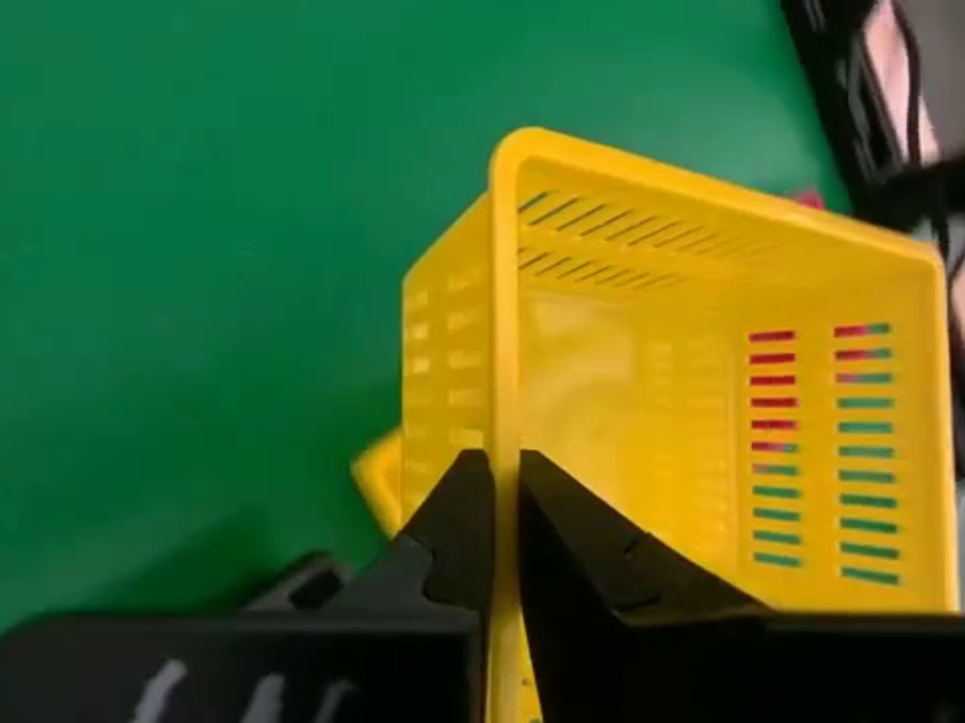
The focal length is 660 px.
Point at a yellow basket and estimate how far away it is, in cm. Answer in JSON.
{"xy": [674, 330], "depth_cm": 20.3}
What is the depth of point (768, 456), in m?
0.19
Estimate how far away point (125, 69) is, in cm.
26.8
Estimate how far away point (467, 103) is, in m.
0.35
